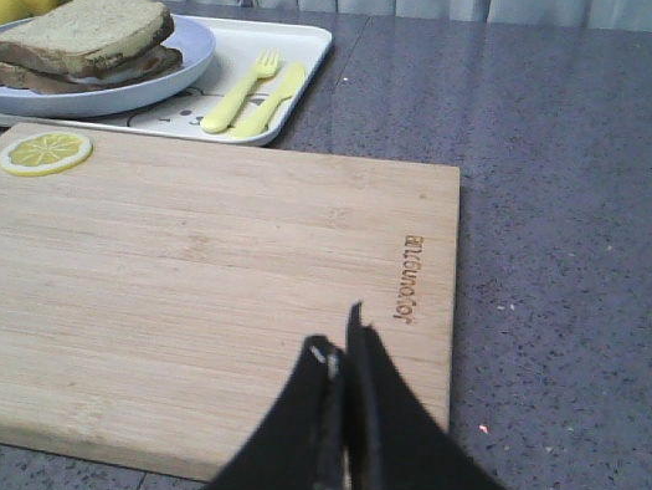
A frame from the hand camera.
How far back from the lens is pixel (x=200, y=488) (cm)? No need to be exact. 25
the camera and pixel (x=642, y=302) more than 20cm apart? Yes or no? Yes.
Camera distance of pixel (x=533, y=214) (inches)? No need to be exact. 16
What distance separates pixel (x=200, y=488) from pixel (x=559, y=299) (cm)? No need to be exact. 21
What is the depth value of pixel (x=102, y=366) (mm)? 276
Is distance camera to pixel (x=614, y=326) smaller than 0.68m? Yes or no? Yes.
